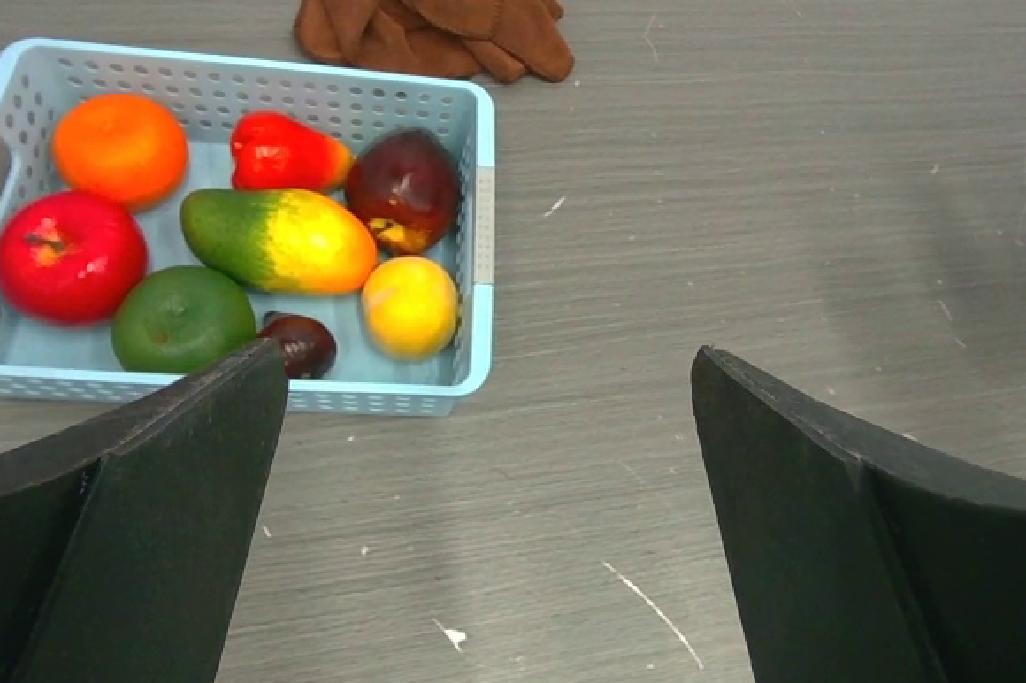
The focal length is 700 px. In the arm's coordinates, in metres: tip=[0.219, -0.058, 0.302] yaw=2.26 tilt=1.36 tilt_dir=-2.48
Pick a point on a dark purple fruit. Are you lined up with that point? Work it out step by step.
Dark purple fruit: at (404, 188)
Going straight down, the gripper lands at: (420, 530)
Error right in the image ≈ -0.025 m
Error up in the image ≈ 0.188 m
Image right, in the arm's axes = (cos(yaw), sin(yaw)) = (cos(2.26), sin(2.26)) = (-0.636, 0.772)
Image up, in the arm's axes = (-sin(yaw), cos(yaw)) = (-0.772, -0.636)
Move = error right × image right + error up × image up = -0.025 × (-0.636, 0.772) + 0.188 × (-0.772, -0.636) = (-0.129, -0.139) m
Goal = tip + move = (0.219, -0.058) + (-0.129, -0.139) = (0.090, -0.197) m
Length of the move = √((-0.129)² + (-0.139)²) = 0.190 m
Lined up (within 0.02 m)? 0.190 ≥ 0.02, so no
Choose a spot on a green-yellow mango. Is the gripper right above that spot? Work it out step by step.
Green-yellow mango: at (278, 239)
Going straight down, the gripper lands at: (420, 530)
Error right in the image ≈ -0.094 m
Error up in the image ≈ 0.149 m
Image right, in the arm's axes = (cos(yaw), sin(yaw)) = (cos(2.26), sin(2.26)) = (-0.636, 0.772)
Image up, in the arm's axes = (-sin(yaw), cos(yaw)) = (-0.772, -0.636)
Move = error right × image right + error up × image up = -0.094 × (-0.636, 0.772) + 0.149 × (-0.772, -0.636) = (-0.055, -0.167) m
Goal = tip + move = (0.219, -0.058) + (-0.055, -0.167) = (0.164, -0.225) m
Length of the move = √((-0.055)² + (-0.167)²) = 0.176 m
Lined up (within 0.02 m)? 0.176 ≥ 0.02, so no
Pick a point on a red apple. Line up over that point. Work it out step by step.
Red apple: at (69, 255)
Going straight down, the gripper lands at: (420, 530)
Error right in the image ≈ -0.205 m
Error up in the image ≈ 0.129 m
Image right, in the arm's axes = (cos(yaw), sin(yaw)) = (cos(2.26), sin(2.26)) = (-0.636, 0.772)
Image up, in the arm's axes = (-sin(yaw), cos(yaw)) = (-0.772, -0.636)
Move = error right × image right + error up × image up = -0.205 × (-0.636, 0.772) + 0.129 × (-0.772, -0.636) = (0.031, -0.240) m
Goal = tip + move = (0.219, -0.058) + (0.031, -0.240) = (0.250, -0.298) m
Length of the move = √(0.031² + (-0.240)²) = 0.242 m
Lined up already (within 0.02 m)? 0.242 ≥ 0.02, so no
